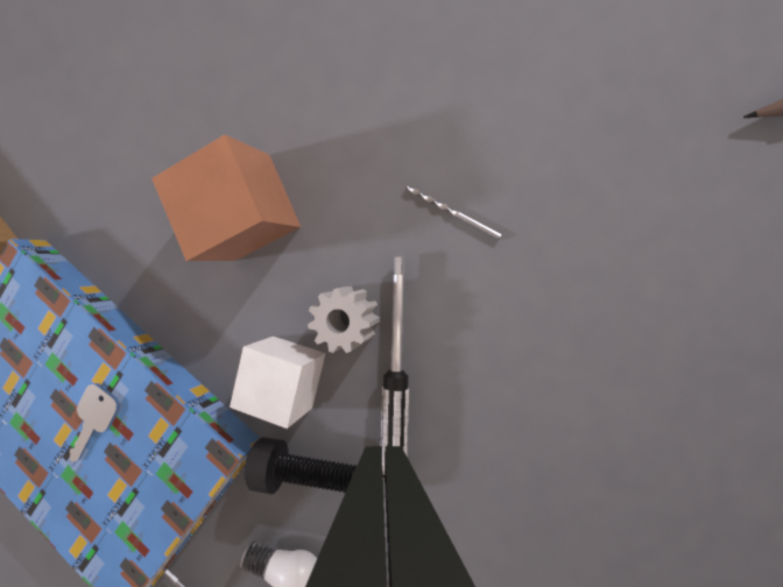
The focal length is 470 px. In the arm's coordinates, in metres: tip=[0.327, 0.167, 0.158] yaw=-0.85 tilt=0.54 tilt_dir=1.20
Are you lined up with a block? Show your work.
Block: at (277, 381)
Where the gripper would land: (441, 357)
Error right in the image ≈ -0.084 m
Error up in the image ≈ -0.009 m
Image right, in the arm's axes = (cos(yaw), sin(yaw)) = (cos(-0.85), sin(-0.85)) = (0.660, -0.751)
Image up, in the arm's axes = (-sin(yaw), cos(yaw)) = (0.751, 0.660)
Move = error right · image right + error up · image up = -0.084 · (0.660, -0.751) + (-0.009) · (0.751, 0.660) = (-0.062, 0.057) m
Goal = tip + move = (0.327, 0.167) + (-0.062, 0.057) = (0.265, 0.224) m
Distance to move = √((-0.062)² + 0.057²) = 0.084 m
Lined up (within 0.02 m)? 0.084 ≥ 0.02, so no
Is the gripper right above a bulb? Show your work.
Bulb: at (279, 567)
Where the gripper would land: (441, 357)
Error right in the image ≈ -0.092 m
Error up in the image ≈ -0.123 m
Image right, in the arm's axes = (cos(yaw), sin(yaw)) = (cos(-0.85), sin(-0.85)) = (0.660, -0.751)
Image up, in the arm's axes = (-sin(yaw), cos(yaw)) = (0.751, 0.660)
Move = error right · image right + error up · image up = -0.092 · (0.660, -0.751) + (-0.123) · (0.751, 0.660) = (-0.153, -0.012) m
Goal = tip + move = (0.327, 0.167) + (-0.153, -0.012) = (0.174, 0.155) m
Distance to move = √((-0.153)² + (-0.012)²) = 0.153 m
Lined up (within 0.02 m)? 0.153 ≥ 0.02, so no
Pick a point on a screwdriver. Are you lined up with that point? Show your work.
Screwdriver: at (395, 375)
Where the gripper would land: (441, 357)
Error right in the image ≈ -0.024 m
Error up in the image ≈ -0.009 m
Image right, in the arm's axes = (cos(yaw), sin(yaw)) = (cos(-0.85), sin(-0.85)) = (0.660, -0.751)
Image up, in the arm's axes = (-sin(yaw), cos(yaw)) = (0.751, 0.660)
Move = error right · image right + error up · image up = -0.024 · (0.660, -0.751) + (-0.009) · (0.751, 0.660) = (-0.023, 0.012) m
Goal = tip + move = (0.327, 0.167) + (-0.023, 0.012) = (0.304, 0.179) m
Distance to move = √((-0.023)² + 0.012²) = 0.026 m
Lined up (within 0.02 m)? 0.026 ≥ 0.02, so no
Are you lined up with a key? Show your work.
Key: at (94, 416)
Where the gripper would land: (441, 357)
Error right in the image ≈ -0.212 m
Error up in the image ≈ -0.040 m
Image right, in the arm's axes = (cos(yaw), sin(yaw)) = (cos(-0.85), sin(-0.85)) = (0.660, -0.751)
Image up, in the arm's axes = (-sin(yaw), cos(yaw)) = (0.751, 0.660)
Move = error right · image right + error up · image up = -0.212 · (0.660, -0.751) + (-0.040) · (0.751, 0.660) = (-0.170, 0.133) m
Goal = tip + move = (0.327, 0.167) + (-0.170, 0.133) = (0.157, 0.300) m
Distance to move = √((-0.170)² + 0.133²) = 0.216 m
Lined up (within 0.02 m)? 0.216 ≥ 0.02, so no
